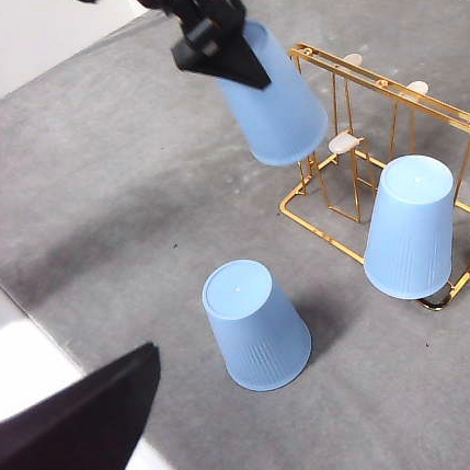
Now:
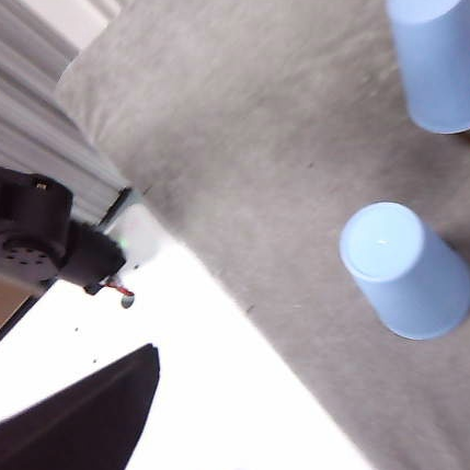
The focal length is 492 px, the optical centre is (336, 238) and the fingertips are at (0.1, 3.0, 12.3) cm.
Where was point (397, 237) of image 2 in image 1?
[250, 284]
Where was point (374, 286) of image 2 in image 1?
[227, 326]
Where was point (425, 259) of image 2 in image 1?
[273, 303]
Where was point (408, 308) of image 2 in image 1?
[257, 354]
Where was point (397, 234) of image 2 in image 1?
[251, 282]
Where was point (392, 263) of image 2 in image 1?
[246, 306]
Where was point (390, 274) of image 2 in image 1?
[243, 314]
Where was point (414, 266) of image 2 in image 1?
[265, 306]
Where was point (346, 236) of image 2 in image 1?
[206, 286]
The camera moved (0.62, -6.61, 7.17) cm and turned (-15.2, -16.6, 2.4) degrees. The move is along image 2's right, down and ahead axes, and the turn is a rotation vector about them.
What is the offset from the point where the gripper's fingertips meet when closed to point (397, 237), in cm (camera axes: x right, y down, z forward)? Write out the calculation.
Same point in image 1: (250, 284)
Lens distortion: small
Without the rotation = (250, 284) rotated by (15.2, 16.6, -2.4) degrees = (394, 152)
Parallax in y = 152 - 237 = -85 px
Pixels from centre = 152 - 238 = -86 px
Depth = (focal length * move down - pixels from centre * move ahead) / parallax = (492 * (-6.61) - (-86) * 7.17) / (-85) = (-3252.12 - (-616.62)) / (-85) = -2635.5 / (-85) = 31.0 cm
Right of the camera = (x - centre x) * depth / focal length = (397 - 336) * 31.0 / 492 = 3.8 cm
Down from the camera = (y - centre y) * depth / focal length = (237 - 238) * 31.0 / 492 = -0.1 cm
From the fingertips = (right, down, depth) - fingertips = (3.8, -0.1, 31.0) - (0.1, 3.0, 12.3) = (3.7, -3.1, 18.7) cm
Is that point where the fingertips would close? no
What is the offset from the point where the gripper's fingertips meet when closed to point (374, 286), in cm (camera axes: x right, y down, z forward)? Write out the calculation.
Same point in image 1: (227, 326)
Lens distortion: small
Without the rotation = (227, 326) rotated by (15.2, 16.6, -2.4) degrees = (373, 195)
Parallax in y = 195 - 286 = -91 px
Pixels from centre = 195 - 238 = -43 px
Depth = (focal length * move down - pixels from centre * move ahead) / parallax = (492 * (-6.61) - (-43) * 7.17) / (-91) = (-3252.12 - (-308.31)) / (-91) = -2943.81 / (-91) = 32.3 cm
Right of the camera = (x - centre x) * depth / focal length = (374 - 336) * 32.3 / 492 = 2.5 cm
Down from the camera = (y - centre y) * depth / focal length = (286 - 238) * 32.3 / 492 = 3.2 cm
From the fingertips = (right, down, depth) - fingertips = (2.5, 3.2, 32.3) - (0.1, 3.0, 12.3) = (2.4, 0.2, 20.0) cm
Is that point where the fingertips would close? no
